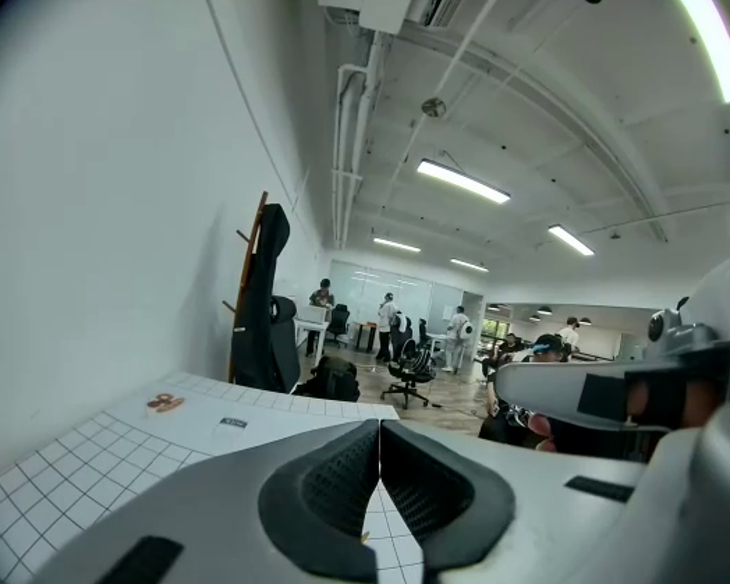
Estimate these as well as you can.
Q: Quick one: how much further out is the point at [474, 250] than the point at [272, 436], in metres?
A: roughly 4.74 meters
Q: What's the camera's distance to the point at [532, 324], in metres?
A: roughly 4.46 meters
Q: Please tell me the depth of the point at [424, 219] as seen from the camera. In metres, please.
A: roughly 5.21 meters
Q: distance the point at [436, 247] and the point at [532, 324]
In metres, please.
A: roughly 3.27 meters
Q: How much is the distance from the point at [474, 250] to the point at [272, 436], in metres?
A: roughly 5.95 meters
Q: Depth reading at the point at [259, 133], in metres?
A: roughly 1.12 meters
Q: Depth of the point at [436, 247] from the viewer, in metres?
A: roughly 5.34 meters
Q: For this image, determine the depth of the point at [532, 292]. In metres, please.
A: roughly 4.22 meters
